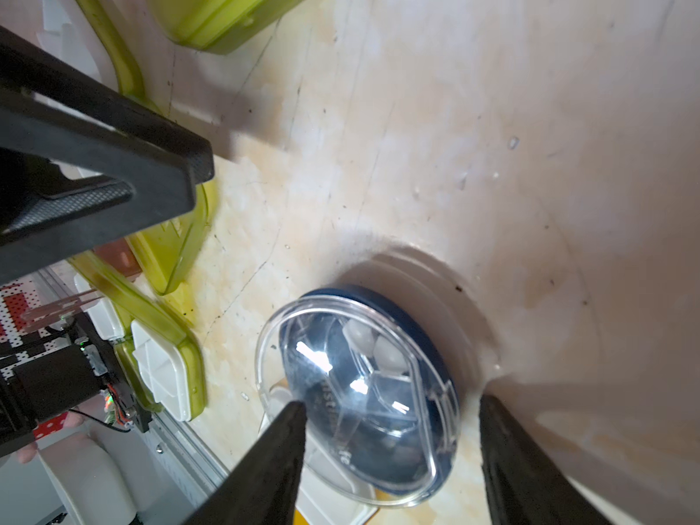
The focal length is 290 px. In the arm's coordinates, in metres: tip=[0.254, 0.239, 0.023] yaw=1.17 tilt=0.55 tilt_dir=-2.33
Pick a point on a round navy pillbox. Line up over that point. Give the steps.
Round navy pillbox: pixel (357, 364)
Going straight down, the gripper lands at: (404, 407)
Error right in the picture ≈ -0.020 m
Error up in the picture ≈ 0.010 m
Picture right, in the arm's axes = (cos(yaw), sin(yaw)) = (cos(1.17), sin(1.17)) = (0.390, 0.921)
Picture up, in the arm's axes = (-sin(yaw), cos(yaw)) = (-0.921, 0.390)
Move = error right × picture right + error up × picture up = -0.020 × (0.390, 0.921) + 0.010 × (-0.921, 0.390) = (-0.017, -0.015) m
Goal = tip + move = (0.254, 0.239) + (-0.017, -0.015) = (0.237, 0.224) m
Distance to move = √((-0.017)² + (-0.015)²) = 0.023 m
Lined up before the move (within 0.02 m)? 0.023 ≥ 0.02, so no
